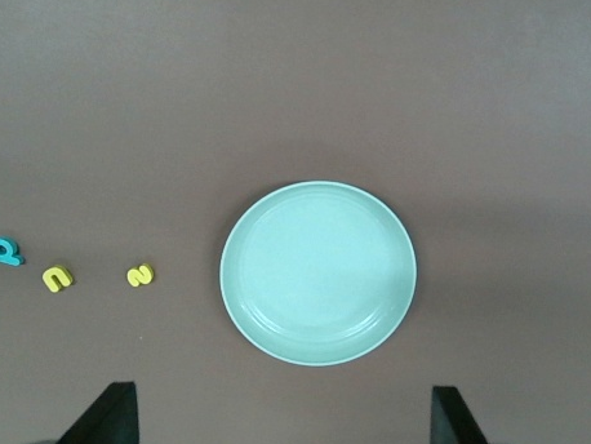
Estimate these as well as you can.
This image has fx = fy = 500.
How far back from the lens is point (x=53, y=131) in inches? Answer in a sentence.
The camera is separated from point (x=53, y=131) by 19.4 inches.
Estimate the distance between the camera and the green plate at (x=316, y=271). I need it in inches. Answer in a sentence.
The distance between the lens and the green plate at (x=316, y=271) is 20.7 inches.
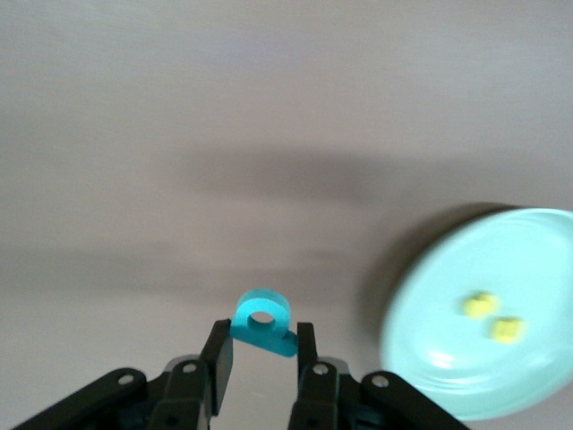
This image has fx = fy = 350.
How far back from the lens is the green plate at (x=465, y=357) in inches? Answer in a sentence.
The camera is separated from the green plate at (x=465, y=357) by 12.2 inches.
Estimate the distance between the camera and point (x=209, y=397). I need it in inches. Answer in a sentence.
The distance between the lens and point (x=209, y=397) is 4.7 inches.
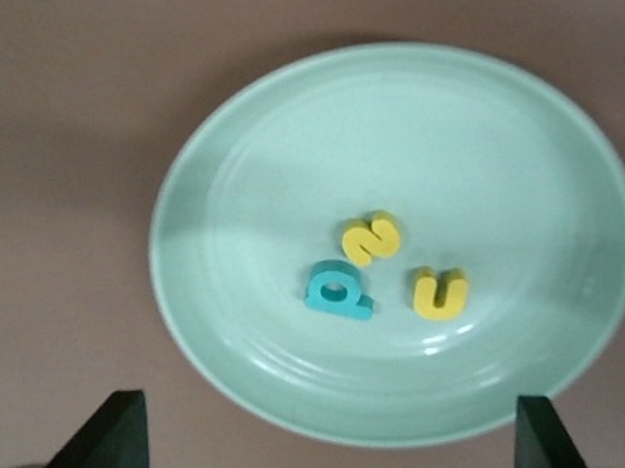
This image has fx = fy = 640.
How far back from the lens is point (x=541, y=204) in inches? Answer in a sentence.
The camera is separated from point (x=541, y=204) by 10.2 inches.
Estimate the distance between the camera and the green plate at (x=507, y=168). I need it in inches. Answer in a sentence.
The distance between the lens and the green plate at (x=507, y=168) is 9.9 inches.
